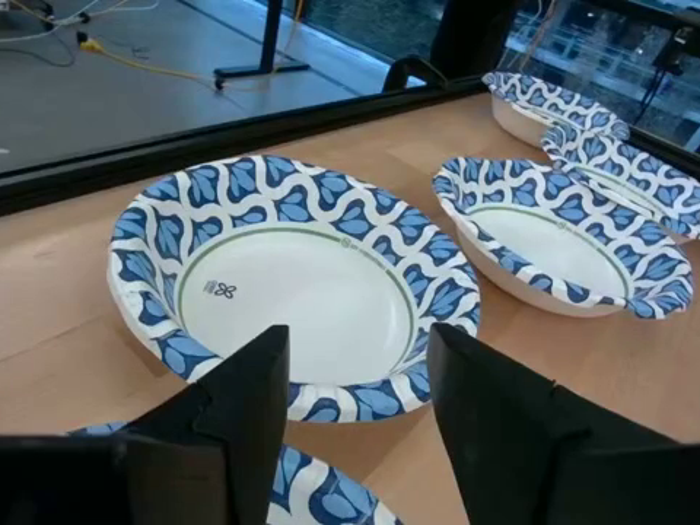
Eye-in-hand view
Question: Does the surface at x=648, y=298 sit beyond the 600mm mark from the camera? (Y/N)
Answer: N

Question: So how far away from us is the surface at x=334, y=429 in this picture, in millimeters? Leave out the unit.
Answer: 218

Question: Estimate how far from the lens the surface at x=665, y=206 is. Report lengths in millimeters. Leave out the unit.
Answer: 486

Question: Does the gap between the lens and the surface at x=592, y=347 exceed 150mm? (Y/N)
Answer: Y

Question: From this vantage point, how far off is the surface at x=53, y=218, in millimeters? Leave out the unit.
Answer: 273

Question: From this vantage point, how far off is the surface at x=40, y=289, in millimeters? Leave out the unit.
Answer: 231

